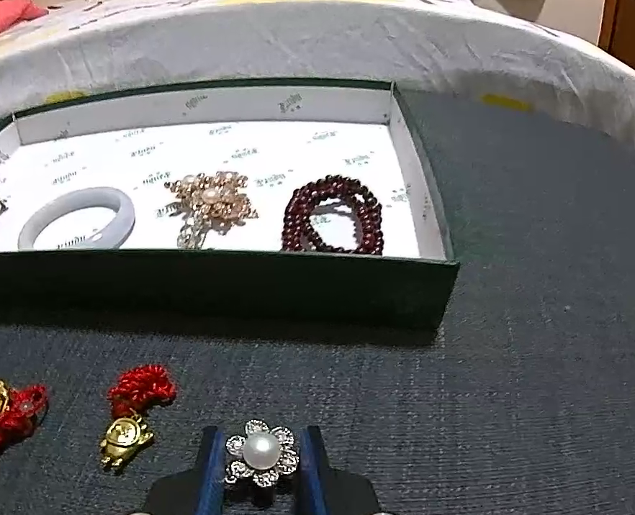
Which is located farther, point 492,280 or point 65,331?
point 492,280

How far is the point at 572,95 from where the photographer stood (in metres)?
0.477

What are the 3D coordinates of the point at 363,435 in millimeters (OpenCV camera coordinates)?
(16, 57, 135)

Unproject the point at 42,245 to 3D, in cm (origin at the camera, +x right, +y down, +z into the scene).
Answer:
(-14.9, -1.2, 21.0)

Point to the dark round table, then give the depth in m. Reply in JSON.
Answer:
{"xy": [589, 444], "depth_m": 0.132}

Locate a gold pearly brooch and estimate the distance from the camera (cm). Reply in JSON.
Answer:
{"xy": [209, 201], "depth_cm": 21.4}

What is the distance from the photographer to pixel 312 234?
7.88 inches

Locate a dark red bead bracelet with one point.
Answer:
(335, 223)

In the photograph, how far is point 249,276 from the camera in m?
0.155

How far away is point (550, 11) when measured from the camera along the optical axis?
1.554 metres

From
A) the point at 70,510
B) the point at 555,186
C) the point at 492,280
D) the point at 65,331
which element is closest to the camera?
the point at 70,510

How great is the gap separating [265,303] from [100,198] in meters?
0.138

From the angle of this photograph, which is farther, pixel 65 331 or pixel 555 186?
pixel 555 186

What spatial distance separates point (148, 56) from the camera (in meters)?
0.496

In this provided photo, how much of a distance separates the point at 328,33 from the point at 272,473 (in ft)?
1.609

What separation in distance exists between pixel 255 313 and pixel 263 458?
6.7 centimetres

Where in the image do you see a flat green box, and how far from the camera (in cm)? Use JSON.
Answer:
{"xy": [157, 284], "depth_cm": 16.0}

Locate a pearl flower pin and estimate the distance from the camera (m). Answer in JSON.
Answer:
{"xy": [263, 451], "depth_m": 0.113}

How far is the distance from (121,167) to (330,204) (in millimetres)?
148

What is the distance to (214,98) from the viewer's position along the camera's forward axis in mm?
318

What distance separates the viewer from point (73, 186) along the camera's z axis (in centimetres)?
26.1

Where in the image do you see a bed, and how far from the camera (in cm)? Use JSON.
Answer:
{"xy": [265, 32], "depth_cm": 48.1}

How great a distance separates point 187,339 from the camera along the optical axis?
0.540 ft
